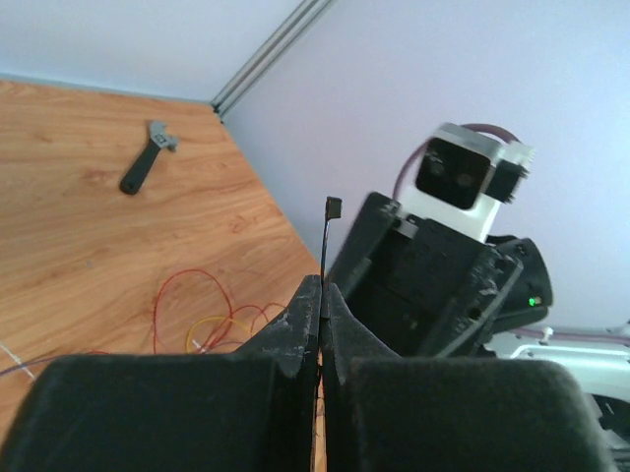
camera to the spot at (35, 144) distance pls
Use cm. Roughly is fine. Leave out the unit.
45
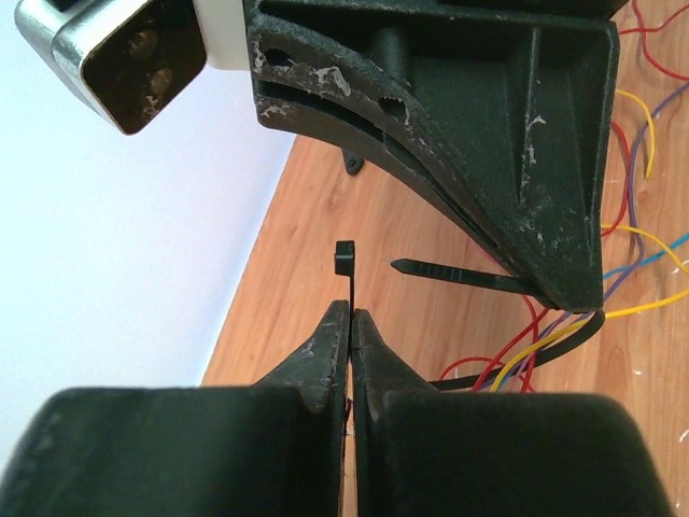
camera to the spot at (290, 41) distance pls
Use cm. Roughly is fine. Leave out the unit.
10
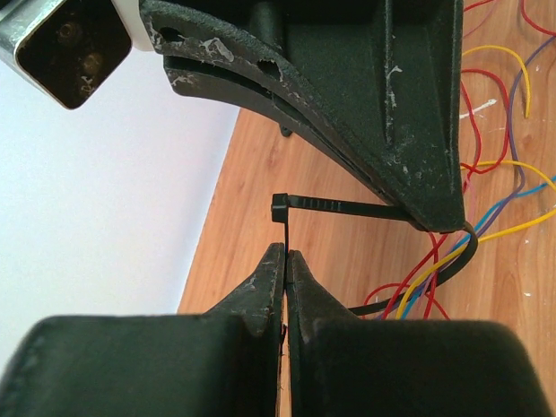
camera to the spot at (266, 28) distance pls
Use cm. Roughly is fine. Leave out the unit.
10
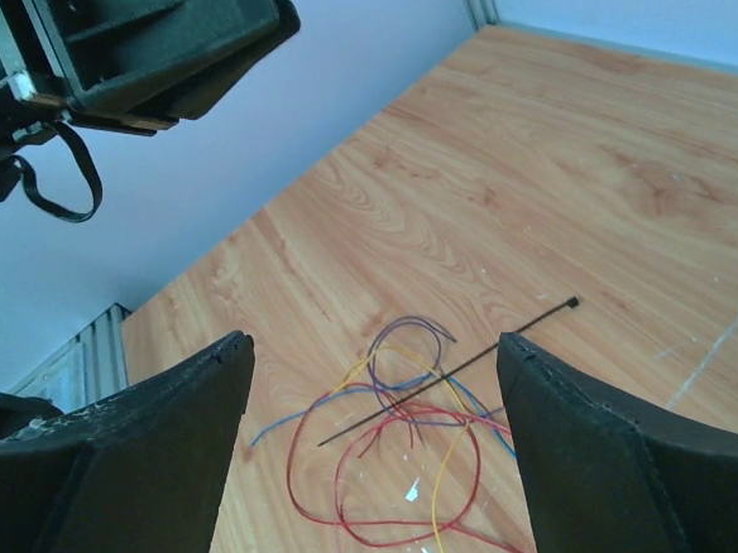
camera to the spot at (171, 462) distance pls
Use cm. Roughly is fine. Leave out the unit.
9
